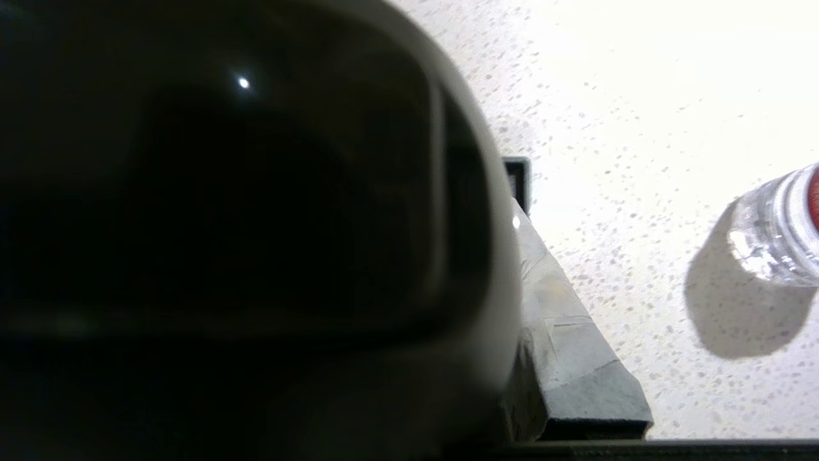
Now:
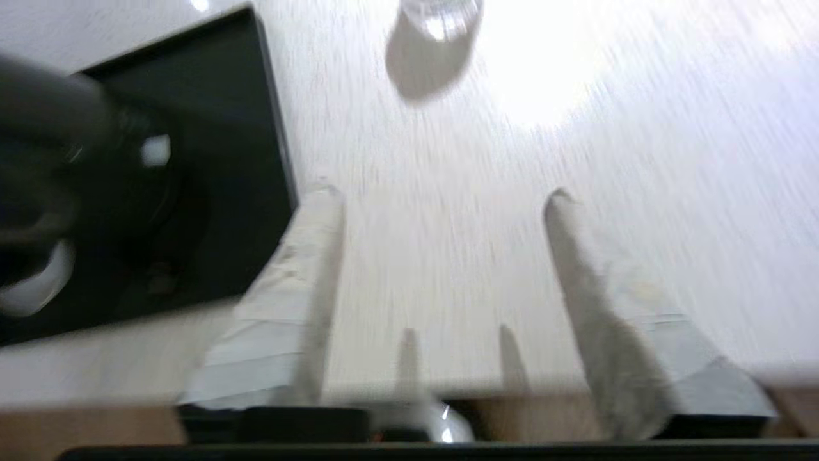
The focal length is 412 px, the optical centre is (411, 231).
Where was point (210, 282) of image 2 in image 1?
out of view
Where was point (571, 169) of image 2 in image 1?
out of view
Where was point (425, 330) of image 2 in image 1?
out of view
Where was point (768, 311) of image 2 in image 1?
out of view
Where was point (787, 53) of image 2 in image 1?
out of view
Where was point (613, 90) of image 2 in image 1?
out of view
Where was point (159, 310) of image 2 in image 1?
out of view
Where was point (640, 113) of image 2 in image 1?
out of view
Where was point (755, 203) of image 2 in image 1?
out of view
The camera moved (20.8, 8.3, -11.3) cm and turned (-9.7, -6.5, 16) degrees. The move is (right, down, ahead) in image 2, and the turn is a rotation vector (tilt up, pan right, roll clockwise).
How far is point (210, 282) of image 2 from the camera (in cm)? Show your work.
Match in image 1: out of view, so can't triangulate
Depth ≈ 35.1 cm
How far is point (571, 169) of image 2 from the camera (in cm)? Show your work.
Match in image 1: out of view, so can't triangulate
Depth ≈ 27.8 cm
